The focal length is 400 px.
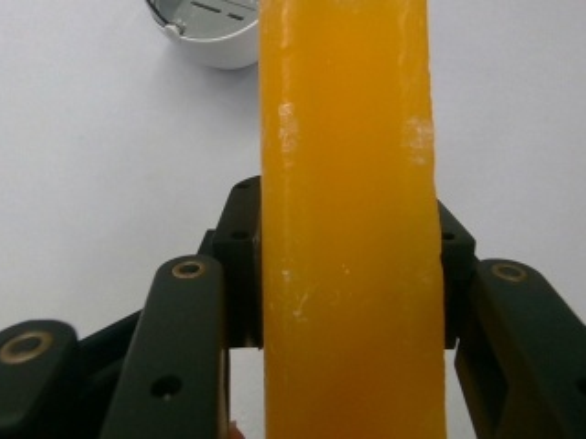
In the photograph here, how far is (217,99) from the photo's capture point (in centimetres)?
25.2

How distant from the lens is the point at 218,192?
23.6 cm

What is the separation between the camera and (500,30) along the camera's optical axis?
9.79 inches

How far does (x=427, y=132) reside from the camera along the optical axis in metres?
0.078

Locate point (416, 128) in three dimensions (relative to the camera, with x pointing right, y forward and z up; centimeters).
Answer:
(2.4, 7.7, 1.8)

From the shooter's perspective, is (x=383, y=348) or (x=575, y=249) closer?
(x=383, y=348)

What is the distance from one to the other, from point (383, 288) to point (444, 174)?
0.572 feet

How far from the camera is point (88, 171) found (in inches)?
9.68

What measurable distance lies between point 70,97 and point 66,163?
4.6 centimetres

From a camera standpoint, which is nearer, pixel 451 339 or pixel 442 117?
pixel 451 339

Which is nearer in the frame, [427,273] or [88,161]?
[427,273]

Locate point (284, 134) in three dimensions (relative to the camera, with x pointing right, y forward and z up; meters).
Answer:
(-0.002, 0.077, 0.016)

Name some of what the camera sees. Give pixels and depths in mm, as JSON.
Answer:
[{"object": "orange bar", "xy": [348, 211], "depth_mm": 75}, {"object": "white dish", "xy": [204, 35], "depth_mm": 212}]

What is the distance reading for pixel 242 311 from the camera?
85mm

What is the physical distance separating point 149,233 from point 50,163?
8.1 centimetres

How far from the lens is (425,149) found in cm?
7.8

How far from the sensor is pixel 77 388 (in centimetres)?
6.1

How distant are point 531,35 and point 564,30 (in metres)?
0.021
